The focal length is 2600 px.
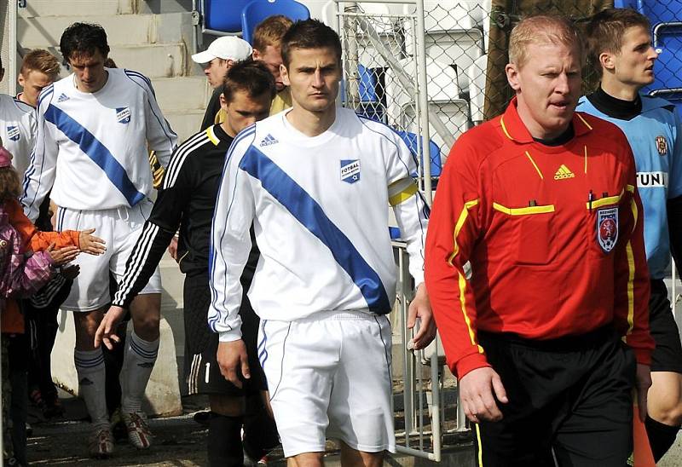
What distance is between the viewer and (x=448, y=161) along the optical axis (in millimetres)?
8852

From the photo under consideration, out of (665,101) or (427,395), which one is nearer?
(665,101)

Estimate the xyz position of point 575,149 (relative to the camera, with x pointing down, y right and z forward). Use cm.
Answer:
(-29, 80, 886)

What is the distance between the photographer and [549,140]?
8859 mm

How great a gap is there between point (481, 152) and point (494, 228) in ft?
0.87

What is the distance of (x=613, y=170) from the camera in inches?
349

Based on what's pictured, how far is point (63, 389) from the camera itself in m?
17.4

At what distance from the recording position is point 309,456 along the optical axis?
9844mm

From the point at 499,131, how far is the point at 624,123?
7.75 ft

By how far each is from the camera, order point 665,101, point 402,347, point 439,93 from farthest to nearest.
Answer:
1. point 439,93
2. point 402,347
3. point 665,101

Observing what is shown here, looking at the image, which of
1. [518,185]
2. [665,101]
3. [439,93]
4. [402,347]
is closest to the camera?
[518,185]

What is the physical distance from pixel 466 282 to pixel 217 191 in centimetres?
284

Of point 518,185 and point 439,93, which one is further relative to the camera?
point 439,93

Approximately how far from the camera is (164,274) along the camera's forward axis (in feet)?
62.8

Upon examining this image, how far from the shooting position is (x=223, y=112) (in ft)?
46.3

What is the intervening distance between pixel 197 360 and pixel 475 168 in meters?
4.10

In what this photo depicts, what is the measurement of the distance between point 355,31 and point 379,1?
69.1 inches

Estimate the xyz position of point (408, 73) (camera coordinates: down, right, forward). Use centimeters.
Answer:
(-110, 47, 1791)

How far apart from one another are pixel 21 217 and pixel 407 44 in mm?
5084

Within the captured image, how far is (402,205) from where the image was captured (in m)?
10.4

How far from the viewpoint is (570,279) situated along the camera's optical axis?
8.73 meters

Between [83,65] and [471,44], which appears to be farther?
[471,44]

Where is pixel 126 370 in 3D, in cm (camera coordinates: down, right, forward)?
(82, -128, 1552)
